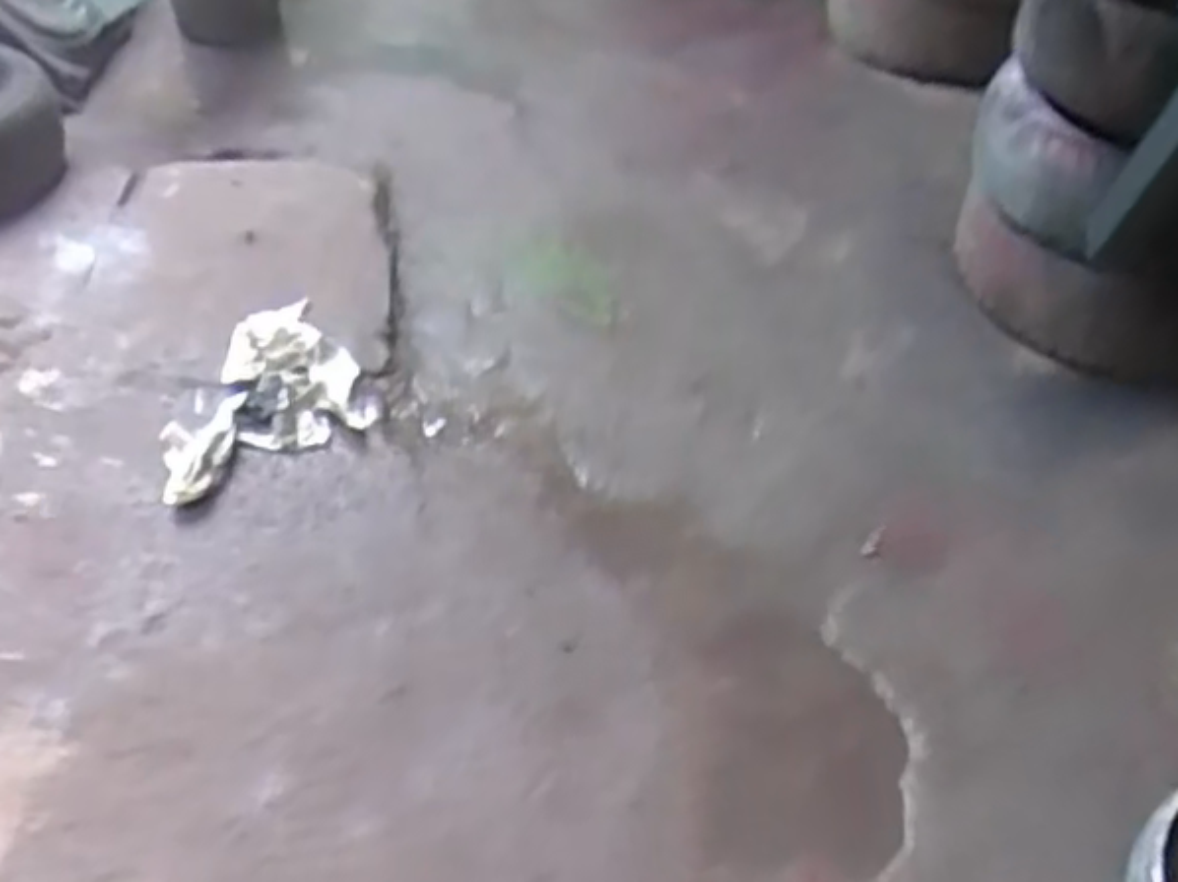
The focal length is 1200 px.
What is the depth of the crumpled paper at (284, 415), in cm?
184.9
